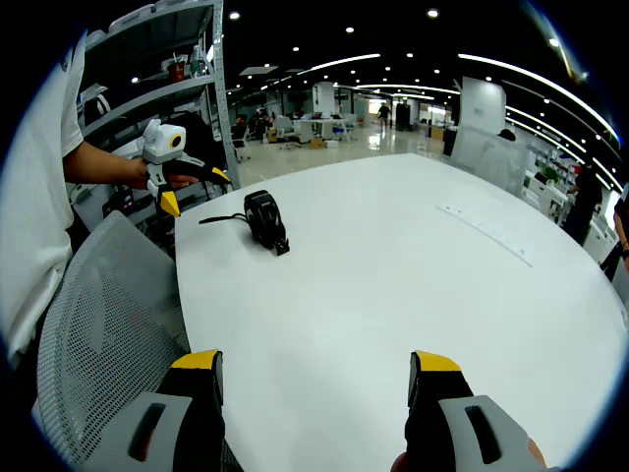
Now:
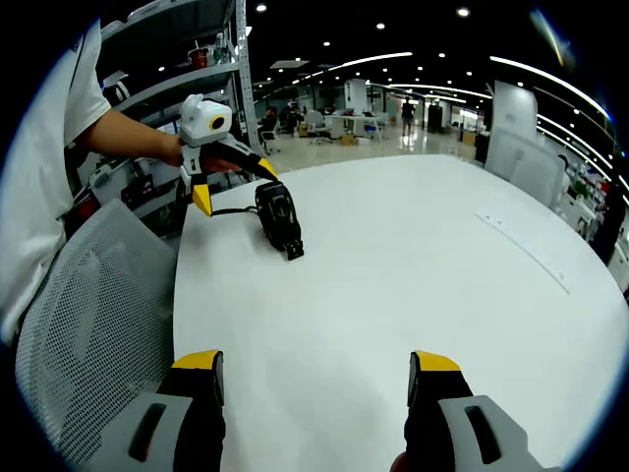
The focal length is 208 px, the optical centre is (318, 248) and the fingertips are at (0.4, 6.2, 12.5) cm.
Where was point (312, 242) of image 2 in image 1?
[296, 241]
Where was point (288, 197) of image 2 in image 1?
[273, 203]
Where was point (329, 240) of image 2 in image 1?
[311, 238]
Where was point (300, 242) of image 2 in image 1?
[286, 240]
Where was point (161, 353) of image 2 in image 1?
[170, 354]
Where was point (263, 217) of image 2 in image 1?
[253, 222]
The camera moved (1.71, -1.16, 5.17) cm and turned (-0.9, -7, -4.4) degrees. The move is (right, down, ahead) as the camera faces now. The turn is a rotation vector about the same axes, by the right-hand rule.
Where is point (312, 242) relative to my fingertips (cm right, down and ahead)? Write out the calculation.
Match in image 1: (296, 241)
Lens distortion: too large to triangulate
Depth by eye ~ 30.9 cm
Right of the camera = (x - centre x) * depth / focal length = (312 - 318) * 30.9 / 208 = -0.9 cm
Down from the camera = (y - centre y) * depth / focal length = (242 - 248) * 30.9 / 208 = -0.9 cm
Offset = (right, down, depth) - fingertips = (-0.9, -0.9, 30.9) - (0.4, 6.2, 12.5) = (-1.3, -7.1, 18.4) cm
Would closing now pinch that exact spot? no
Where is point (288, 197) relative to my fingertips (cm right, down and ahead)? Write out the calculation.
Match in image 1: (273, 203)
Lens distortion: small
Corrected for the turn = (273, 203) rotated by (0.9, 7, 4.4) degrees = (303, 198)
Disparity in x = 303 - 288 = 15 px
Pixels from centre = 303 - 318 = -15 px
Depth = (focal length * move right - pixels from centre * move ahead) / disparity = (208 * 1.71 - (-15) * 5.17) / 15 = (355.68 - (-77.55)) / 15 = 433.23 / 15 = 28.9 cm
Right of the camera ~ -4.3 cm
Down from the camera ~ -7.3 cm
Offset = (right, down, depth) - fingertips = (-4.3, -7.3, 28.9) - (0.4, 6.2, 12.5) = (-4.7, -13.5, 16.4) cm
Would closing now pinch that exact spot? no
